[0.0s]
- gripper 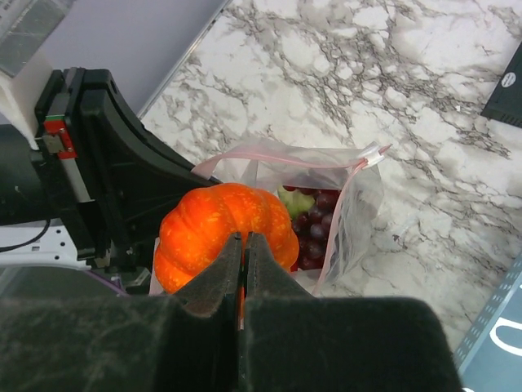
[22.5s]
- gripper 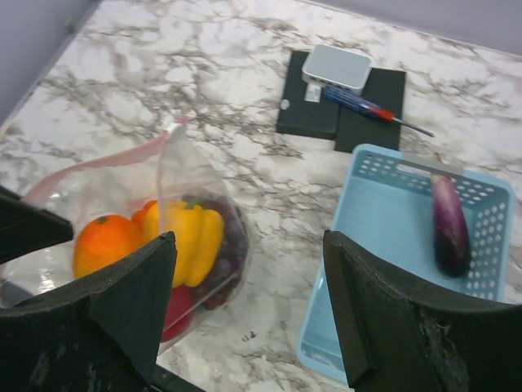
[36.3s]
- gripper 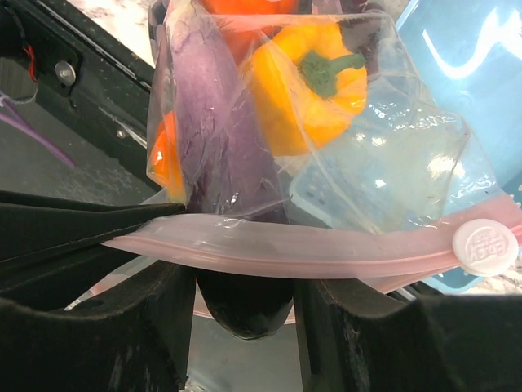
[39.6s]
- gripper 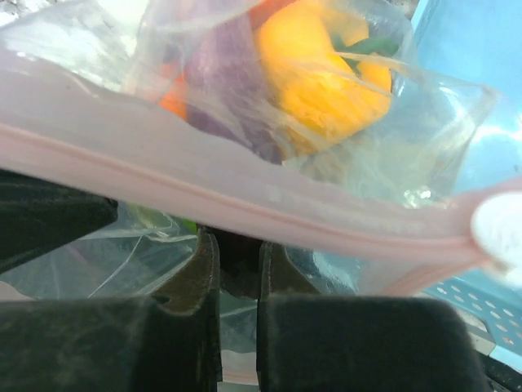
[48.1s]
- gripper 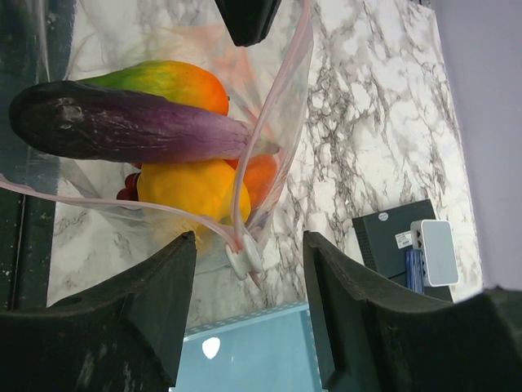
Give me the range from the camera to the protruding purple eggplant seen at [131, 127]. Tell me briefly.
175 mm.
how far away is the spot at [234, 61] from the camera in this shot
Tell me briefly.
Looks like 484 mm.
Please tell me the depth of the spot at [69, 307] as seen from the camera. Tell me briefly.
The depth is 68 mm.
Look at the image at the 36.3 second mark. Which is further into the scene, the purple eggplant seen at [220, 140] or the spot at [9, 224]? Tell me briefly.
It's the purple eggplant seen at [220, 140].
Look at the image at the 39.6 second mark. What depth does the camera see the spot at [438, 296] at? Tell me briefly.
Roughly 264 mm.
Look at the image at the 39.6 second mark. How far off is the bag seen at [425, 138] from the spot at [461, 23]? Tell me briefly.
The distance is about 96 mm.
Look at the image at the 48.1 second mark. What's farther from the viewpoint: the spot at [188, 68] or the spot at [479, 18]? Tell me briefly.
It would be the spot at [479, 18].
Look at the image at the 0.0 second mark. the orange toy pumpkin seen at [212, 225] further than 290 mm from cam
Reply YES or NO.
NO
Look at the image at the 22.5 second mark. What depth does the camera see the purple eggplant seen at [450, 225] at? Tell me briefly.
The depth is 421 mm.
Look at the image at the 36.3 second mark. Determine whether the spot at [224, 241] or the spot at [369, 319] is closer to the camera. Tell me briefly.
The spot at [369, 319] is in front.
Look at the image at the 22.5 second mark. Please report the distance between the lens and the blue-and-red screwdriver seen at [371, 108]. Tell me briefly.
507 mm, roughly.
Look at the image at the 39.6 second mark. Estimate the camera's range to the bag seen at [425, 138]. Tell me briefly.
Roughly 285 mm from the viewpoint.
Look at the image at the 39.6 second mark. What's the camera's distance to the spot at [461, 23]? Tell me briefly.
Close to 261 mm.
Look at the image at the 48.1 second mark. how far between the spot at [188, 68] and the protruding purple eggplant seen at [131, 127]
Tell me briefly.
The distance is about 74 mm.
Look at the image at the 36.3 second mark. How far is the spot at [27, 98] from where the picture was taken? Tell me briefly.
It's 457 mm away.
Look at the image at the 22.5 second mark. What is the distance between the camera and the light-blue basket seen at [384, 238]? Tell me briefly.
About 480 mm.
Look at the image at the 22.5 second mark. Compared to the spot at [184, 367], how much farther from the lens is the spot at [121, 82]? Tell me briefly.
Estimated 170 mm.
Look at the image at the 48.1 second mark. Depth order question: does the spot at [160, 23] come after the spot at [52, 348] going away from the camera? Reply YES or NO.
YES
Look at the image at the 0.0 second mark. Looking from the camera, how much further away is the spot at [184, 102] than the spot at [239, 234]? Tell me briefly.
I'd say 479 mm.
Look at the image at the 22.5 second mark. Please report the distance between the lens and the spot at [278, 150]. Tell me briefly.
Somewhere near 545 mm.
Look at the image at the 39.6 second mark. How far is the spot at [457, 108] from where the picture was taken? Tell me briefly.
The camera is 277 mm from the spot at [457, 108].
